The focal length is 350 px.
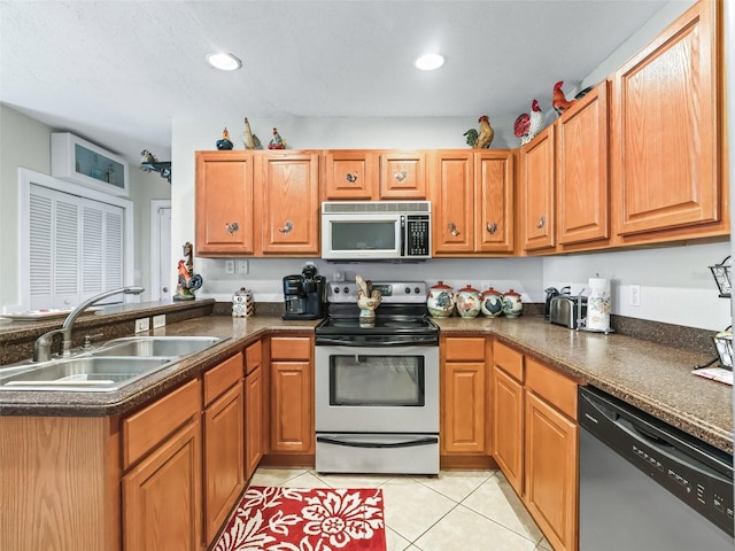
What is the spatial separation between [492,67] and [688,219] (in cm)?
145

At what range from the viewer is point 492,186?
2.49m

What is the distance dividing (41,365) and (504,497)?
86.5 inches

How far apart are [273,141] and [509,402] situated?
7.63ft

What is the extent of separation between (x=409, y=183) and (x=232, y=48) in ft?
4.33

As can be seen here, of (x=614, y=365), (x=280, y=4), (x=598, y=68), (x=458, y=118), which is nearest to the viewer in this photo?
(x=614, y=365)

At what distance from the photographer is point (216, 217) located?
2.51 meters

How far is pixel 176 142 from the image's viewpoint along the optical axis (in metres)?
2.84

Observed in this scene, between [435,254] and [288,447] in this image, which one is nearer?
[288,447]

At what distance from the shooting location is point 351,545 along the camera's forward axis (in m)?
1.57

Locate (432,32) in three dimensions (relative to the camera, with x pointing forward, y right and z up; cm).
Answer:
(179, 33, 123)

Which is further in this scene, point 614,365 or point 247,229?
point 247,229

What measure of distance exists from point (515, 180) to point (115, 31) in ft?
8.21

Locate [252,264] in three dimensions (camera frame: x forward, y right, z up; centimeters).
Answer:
(284, -93, 9)

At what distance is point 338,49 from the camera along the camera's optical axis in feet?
6.33

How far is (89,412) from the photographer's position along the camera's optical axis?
873 millimetres

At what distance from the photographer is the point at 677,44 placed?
3.92ft

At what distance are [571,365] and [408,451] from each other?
1.18m

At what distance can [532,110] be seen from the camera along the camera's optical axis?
2.37 meters

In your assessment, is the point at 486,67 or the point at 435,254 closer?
the point at 486,67

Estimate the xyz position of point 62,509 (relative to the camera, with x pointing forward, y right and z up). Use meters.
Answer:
(0.89, -0.77, -0.59)

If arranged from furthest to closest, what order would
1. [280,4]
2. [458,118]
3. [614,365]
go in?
[458,118], [280,4], [614,365]

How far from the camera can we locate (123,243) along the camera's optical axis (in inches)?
164
